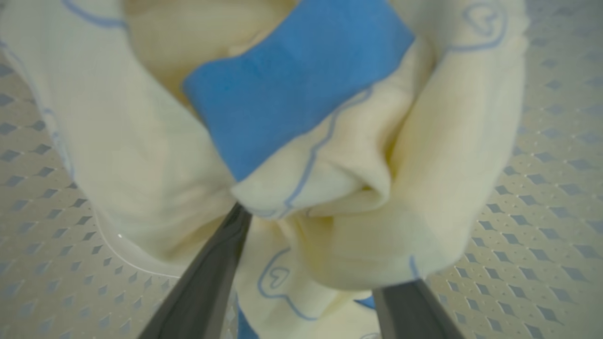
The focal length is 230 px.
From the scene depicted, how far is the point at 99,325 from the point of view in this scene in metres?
0.176

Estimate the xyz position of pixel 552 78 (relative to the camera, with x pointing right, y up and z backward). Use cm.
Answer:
(22.3, 7.7, -19.4)

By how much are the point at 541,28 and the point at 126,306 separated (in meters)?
0.402

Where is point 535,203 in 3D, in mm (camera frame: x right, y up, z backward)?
(245, -41, -232)

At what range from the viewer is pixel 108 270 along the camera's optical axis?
168 mm

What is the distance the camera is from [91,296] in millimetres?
169

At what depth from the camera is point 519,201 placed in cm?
23.0

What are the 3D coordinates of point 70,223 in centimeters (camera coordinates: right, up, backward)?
(-15.0, -3.9, -14.5)

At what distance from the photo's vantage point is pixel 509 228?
0.231m

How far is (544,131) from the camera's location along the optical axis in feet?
0.692

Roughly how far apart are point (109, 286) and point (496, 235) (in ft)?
1.160

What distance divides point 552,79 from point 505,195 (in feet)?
0.371

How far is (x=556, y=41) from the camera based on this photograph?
0.181m

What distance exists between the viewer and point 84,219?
0.501ft

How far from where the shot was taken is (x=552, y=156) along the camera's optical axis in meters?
0.223
